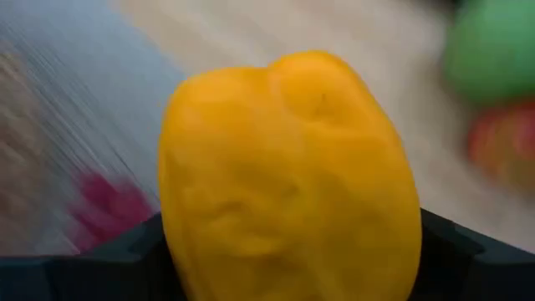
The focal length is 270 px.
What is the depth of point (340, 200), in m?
0.063
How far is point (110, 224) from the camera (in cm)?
18.0
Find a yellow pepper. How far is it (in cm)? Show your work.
Pixel: (287, 175)
Opposite edges: (158, 176), (412, 176)
Size in pixels = 412 - 158 = 254 px
True size ≈ 6.5 cm
Distance from the camera = focal length · true size / size in pixels = 270 · 6.5 / 254 = 6.9 cm
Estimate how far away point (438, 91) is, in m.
0.212
